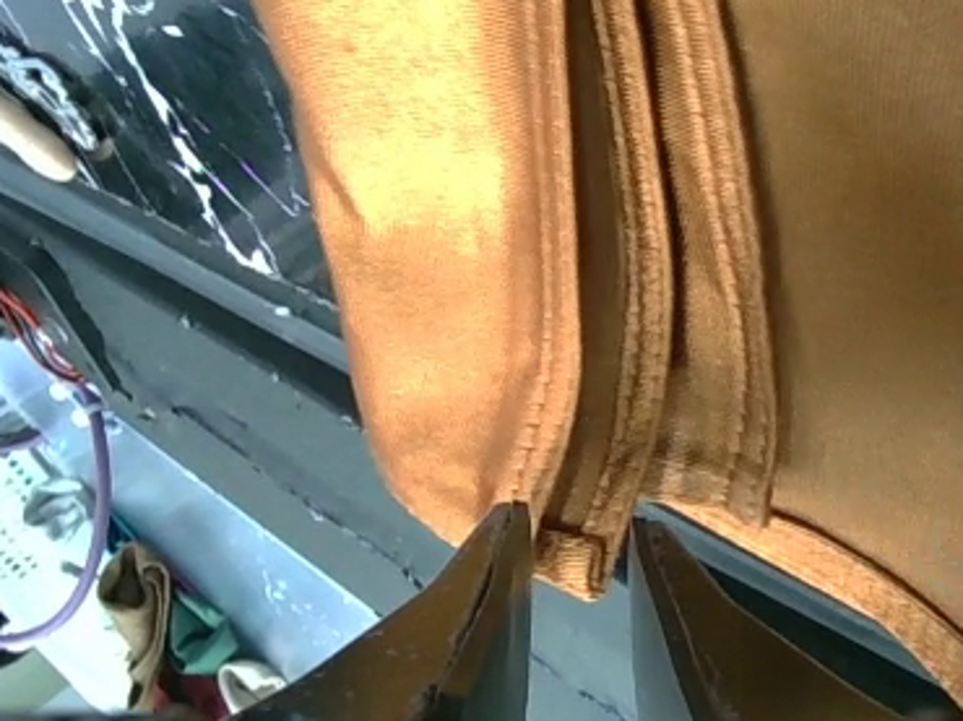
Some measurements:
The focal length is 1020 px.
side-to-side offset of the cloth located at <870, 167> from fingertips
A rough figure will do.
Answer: 33 mm to the right.
